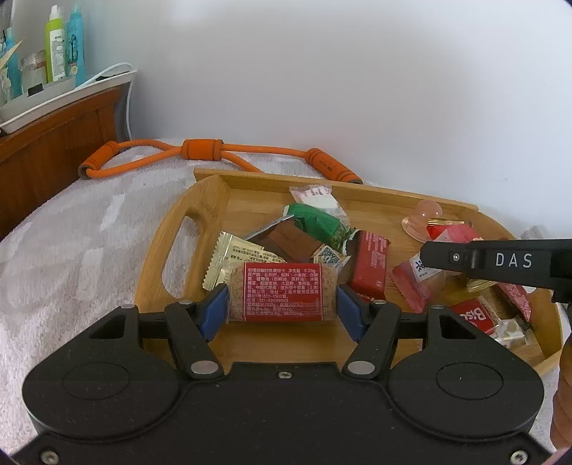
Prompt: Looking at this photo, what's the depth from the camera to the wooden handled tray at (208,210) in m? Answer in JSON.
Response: {"answer_m": 0.223}

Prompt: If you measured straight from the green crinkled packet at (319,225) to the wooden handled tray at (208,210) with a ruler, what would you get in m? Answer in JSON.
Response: {"answer_m": 0.093}

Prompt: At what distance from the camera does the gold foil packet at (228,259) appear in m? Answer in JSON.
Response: {"answer_m": 0.167}

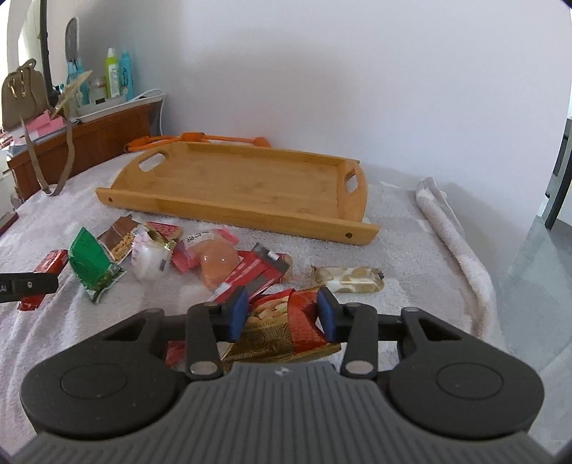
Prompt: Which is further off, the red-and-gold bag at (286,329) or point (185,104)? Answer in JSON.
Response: {"answer": "point (185,104)"}

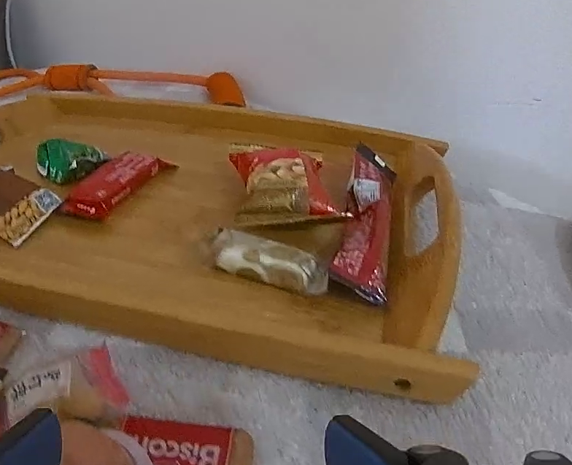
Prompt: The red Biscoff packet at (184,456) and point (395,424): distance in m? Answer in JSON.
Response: {"answer_m": 0.093}

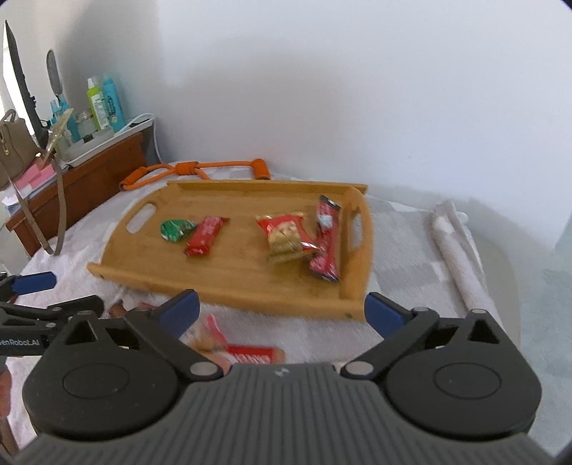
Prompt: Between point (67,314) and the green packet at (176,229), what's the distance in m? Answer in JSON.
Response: {"answer_m": 0.218}

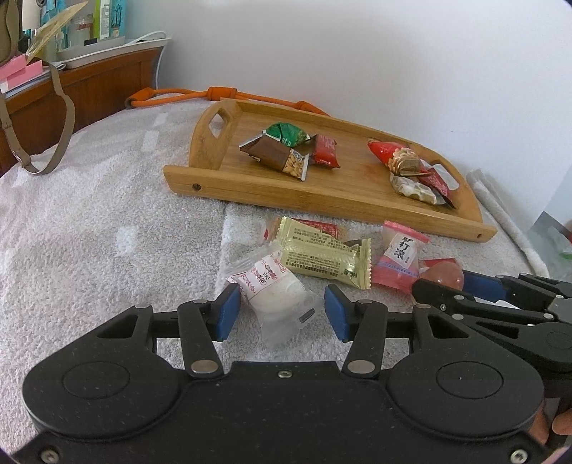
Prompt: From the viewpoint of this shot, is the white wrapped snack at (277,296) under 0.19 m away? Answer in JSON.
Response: {"answer": true}

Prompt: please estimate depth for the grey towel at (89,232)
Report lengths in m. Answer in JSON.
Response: {"answer_m": 0.180}

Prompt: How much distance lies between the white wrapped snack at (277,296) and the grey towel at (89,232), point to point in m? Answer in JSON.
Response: {"answer_m": 0.167}

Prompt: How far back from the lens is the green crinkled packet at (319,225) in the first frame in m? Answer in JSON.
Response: {"answer_m": 0.206}

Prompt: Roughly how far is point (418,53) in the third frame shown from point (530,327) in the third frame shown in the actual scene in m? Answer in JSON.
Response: {"answer_m": 0.264}

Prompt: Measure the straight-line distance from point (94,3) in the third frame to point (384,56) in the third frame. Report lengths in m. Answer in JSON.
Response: {"answer_m": 0.382}

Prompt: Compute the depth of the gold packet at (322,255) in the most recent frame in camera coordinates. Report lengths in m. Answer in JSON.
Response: {"answer_m": 0.186}

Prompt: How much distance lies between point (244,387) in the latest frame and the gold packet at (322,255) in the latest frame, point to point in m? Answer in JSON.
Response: {"answer_m": 0.139}

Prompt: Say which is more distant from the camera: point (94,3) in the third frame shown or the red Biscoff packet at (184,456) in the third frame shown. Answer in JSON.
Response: {"answer": "point (94,3) in the third frame shown"}

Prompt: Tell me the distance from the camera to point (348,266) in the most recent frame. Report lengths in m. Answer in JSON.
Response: {"answer_m": 0.188}

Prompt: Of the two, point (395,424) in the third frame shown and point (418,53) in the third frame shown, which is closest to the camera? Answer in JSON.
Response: {"answer": "point (395,424) in the third frame shown"}

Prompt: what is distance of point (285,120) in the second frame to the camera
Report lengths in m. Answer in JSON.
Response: {"answer_m": 0.573}

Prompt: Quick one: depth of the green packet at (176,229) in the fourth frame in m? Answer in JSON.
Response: {"answer_m": 0.349}

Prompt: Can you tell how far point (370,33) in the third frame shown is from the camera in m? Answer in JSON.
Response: {"answer_m": 0.465}

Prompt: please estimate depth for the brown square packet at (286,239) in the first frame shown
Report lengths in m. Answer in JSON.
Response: {"answer_m": 0.190}

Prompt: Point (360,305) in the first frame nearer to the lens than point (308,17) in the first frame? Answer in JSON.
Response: {"answer": true}

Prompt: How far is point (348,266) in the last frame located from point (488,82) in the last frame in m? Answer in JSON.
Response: {"answer_m": 0.506}

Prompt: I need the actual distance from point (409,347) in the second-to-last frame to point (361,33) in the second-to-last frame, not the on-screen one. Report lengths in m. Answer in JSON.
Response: {"answer_m": 0.433}

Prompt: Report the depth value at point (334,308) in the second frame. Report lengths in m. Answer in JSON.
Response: {"answer_m": 0.101}

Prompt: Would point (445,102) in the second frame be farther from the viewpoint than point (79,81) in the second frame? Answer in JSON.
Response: {"answer": false}

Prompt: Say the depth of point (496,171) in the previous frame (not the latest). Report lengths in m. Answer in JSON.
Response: {"answer_m": 0.320}

